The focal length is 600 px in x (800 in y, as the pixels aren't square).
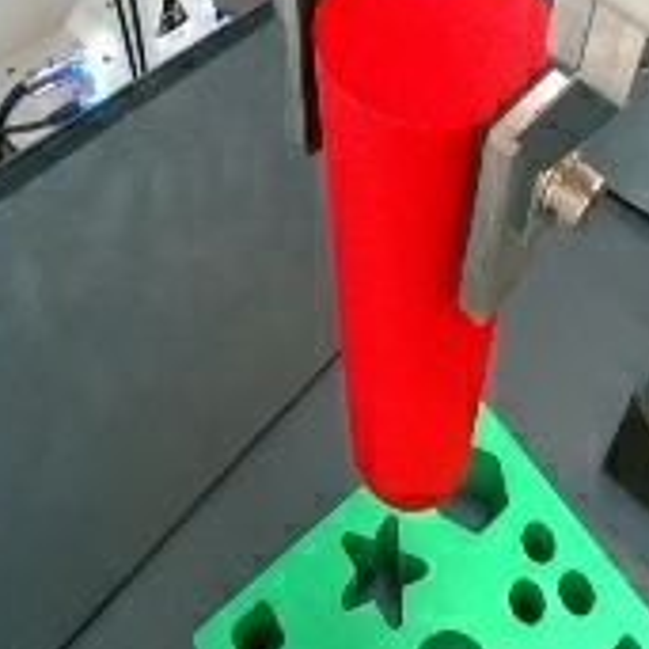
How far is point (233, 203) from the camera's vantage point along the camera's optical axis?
0.473m

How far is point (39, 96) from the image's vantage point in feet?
2.153

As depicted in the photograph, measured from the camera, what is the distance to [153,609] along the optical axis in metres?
0.424

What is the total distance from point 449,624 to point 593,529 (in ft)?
0.483

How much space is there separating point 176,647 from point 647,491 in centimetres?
34.7

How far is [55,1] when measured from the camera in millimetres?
874

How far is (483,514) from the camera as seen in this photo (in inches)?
17.32

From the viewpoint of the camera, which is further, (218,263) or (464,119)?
(218,263)

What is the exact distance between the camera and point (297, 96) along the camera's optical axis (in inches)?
5.56

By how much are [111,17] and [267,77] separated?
20.5 cm

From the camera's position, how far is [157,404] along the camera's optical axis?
1.454ft

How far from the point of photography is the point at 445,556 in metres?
0.376

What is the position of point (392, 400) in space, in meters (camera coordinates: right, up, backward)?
(0.020, -0.016, -0.169)

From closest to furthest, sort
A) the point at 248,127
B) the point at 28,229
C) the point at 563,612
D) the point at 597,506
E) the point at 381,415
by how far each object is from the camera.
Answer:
1. the point at 381,415
2. the point at 563,612
3. the point at 28,229
4. the point at 597,506
5. the point at 248,127

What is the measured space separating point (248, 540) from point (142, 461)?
0.088 m

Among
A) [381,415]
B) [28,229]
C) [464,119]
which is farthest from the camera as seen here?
[28,229]

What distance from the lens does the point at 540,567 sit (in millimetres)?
368

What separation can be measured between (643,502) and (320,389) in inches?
10.33

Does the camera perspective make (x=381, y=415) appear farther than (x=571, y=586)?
No

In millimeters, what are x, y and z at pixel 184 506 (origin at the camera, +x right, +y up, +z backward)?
(-104, -102, -451)

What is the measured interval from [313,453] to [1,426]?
21.7cm

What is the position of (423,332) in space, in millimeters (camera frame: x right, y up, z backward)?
(25, -1, -149)
